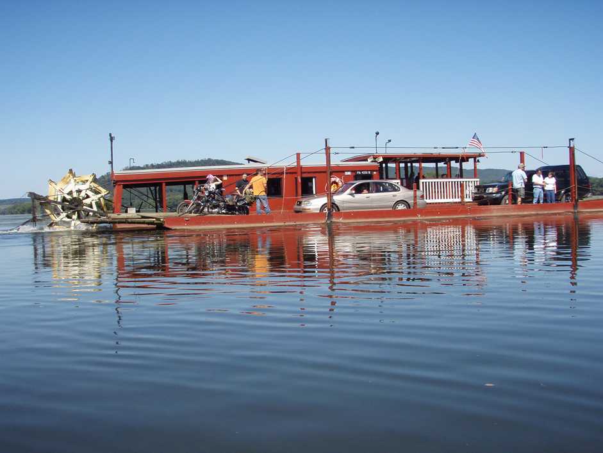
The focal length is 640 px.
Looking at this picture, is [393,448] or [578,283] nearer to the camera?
[393,448]

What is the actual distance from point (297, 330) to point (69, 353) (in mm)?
1801

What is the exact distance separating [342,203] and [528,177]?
410 inches

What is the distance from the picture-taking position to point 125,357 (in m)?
4.74

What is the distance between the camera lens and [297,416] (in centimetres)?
338

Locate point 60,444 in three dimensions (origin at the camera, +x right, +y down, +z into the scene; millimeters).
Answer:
(-1172, 1059, 3128)

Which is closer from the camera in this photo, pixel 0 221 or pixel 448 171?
pixel 448 171

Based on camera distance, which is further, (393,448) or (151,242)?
(151,242)

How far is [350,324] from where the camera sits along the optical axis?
217 inches

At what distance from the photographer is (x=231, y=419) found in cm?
336

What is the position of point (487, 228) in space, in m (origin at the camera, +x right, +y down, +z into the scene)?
(5.38, 0.06, 18.54)

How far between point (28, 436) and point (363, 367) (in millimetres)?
2046

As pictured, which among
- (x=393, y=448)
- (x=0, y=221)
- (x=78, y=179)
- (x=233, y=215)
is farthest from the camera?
(x=0, y=221)

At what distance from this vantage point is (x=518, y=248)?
39.5 ft

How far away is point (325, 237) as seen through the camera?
17.0 meters

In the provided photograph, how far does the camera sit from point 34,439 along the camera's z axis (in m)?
3.19

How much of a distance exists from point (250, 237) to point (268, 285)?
32.8 feet

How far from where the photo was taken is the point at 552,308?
6.02 meters

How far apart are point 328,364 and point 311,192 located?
24.2 metres

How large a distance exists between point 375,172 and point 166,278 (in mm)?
21304

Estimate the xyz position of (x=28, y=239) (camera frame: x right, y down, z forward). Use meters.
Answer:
(-10.04, 0.46, 23.63)

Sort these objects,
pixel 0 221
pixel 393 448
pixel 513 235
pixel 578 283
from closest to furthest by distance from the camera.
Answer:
pixel 393 448
pixel 578 283
pixel 513 235
pixel 0 221

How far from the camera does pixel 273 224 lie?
2250cm
